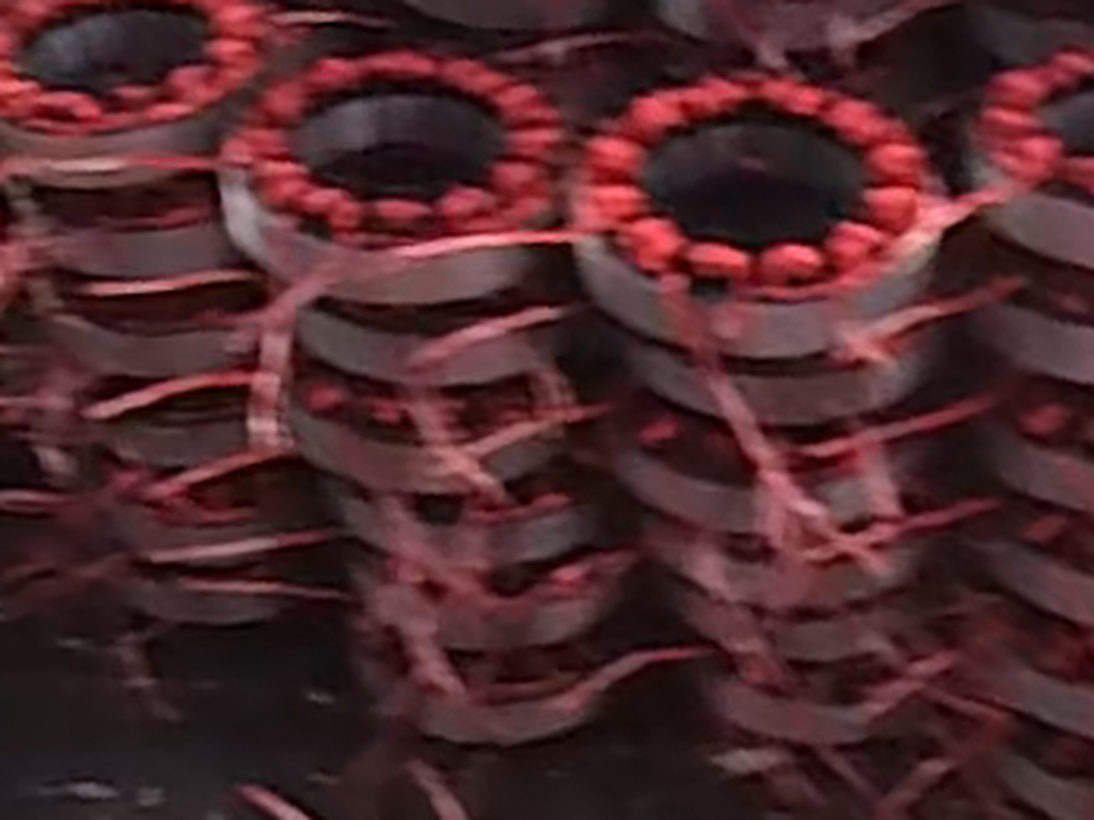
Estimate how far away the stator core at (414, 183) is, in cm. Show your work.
Edge pixels: (220, 176), (562, 176)
Real span ≈ 8.8 cm
Apparent span = 562 - 220 = 342 px
Focal length ≈ 1860 px
Distance from the camera = focal length × real span / apparent span = 1860 × 8.8 / 342 = 47.9 cm
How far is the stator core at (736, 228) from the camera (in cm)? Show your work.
Edge pixels: (572, 194), (939, 194)
Real span ≈ 9.1 cm
Apparent span = 939 - 572 = 367 px
Distance from the camera = focal length × real span / apparent span = 1860 × 9.1 / 367 = 46.1 cm
